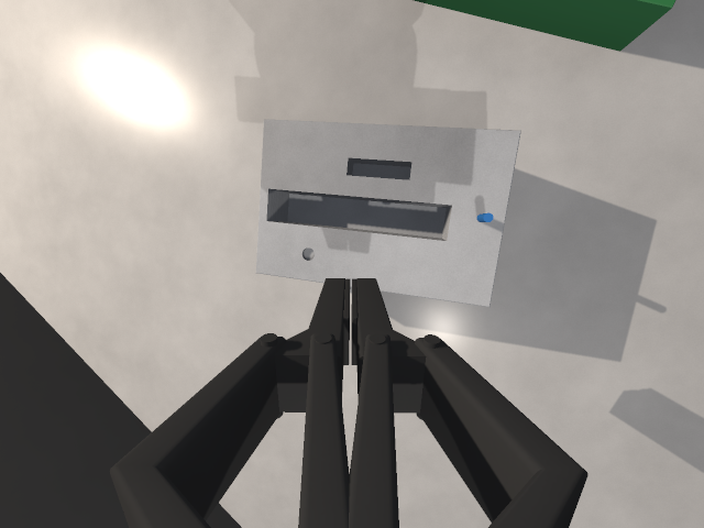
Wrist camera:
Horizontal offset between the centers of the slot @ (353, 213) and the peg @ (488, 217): 7.3 cm
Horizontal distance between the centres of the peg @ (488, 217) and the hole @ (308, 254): 10.4 cm
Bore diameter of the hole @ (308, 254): 0.8 cm
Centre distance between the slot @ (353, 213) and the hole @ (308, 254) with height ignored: 3.8 cm
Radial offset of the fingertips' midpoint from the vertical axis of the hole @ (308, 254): 4.1 cm
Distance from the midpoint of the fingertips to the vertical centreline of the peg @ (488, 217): 7.3 cm
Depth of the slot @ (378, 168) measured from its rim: 1.6 cm
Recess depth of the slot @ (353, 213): 3.3 cm
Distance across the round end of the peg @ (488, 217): 0.5 cm
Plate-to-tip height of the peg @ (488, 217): 1.7 cm
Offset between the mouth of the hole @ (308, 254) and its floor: 0.3 cm
